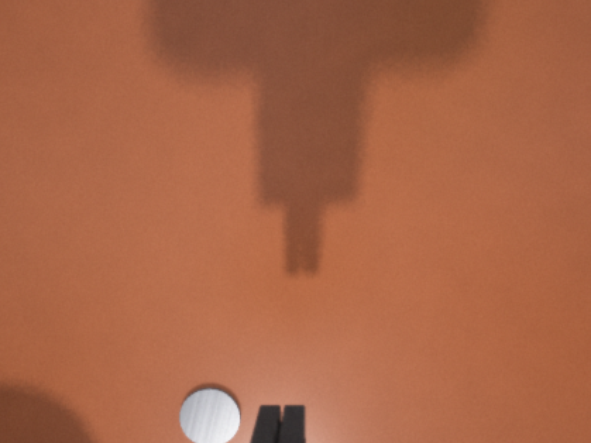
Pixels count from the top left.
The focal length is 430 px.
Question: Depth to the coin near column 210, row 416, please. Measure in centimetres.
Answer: 16.4

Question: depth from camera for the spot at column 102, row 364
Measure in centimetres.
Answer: 16.5

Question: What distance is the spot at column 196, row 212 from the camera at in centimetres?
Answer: 16.0

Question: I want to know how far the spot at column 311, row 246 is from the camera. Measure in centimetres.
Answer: 16.0

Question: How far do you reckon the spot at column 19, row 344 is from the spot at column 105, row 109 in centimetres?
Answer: 9.4

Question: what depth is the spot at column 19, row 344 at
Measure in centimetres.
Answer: 16.5

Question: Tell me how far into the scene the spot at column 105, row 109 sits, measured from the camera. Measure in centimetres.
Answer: 15.8

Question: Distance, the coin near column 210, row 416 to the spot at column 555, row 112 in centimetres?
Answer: 17.0

